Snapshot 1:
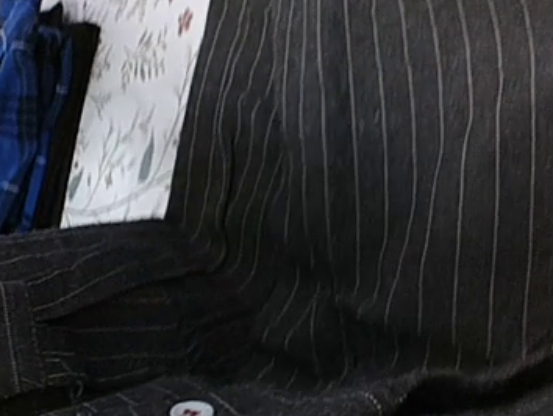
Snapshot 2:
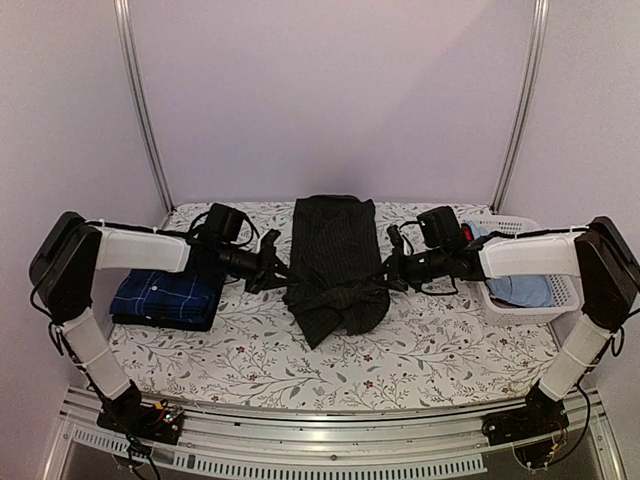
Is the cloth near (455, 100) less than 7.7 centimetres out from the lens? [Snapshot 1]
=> No.
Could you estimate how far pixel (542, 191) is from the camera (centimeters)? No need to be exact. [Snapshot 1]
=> Pixel (542, 191) sits about 15 centimetres away.
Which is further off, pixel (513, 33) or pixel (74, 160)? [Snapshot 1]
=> That would be pixel (74, 160).
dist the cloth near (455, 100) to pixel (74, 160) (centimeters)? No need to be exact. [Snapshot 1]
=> Approximately 33 centimetres.
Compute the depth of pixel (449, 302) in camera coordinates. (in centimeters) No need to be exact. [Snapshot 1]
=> I'd estimate 17 centimetres.
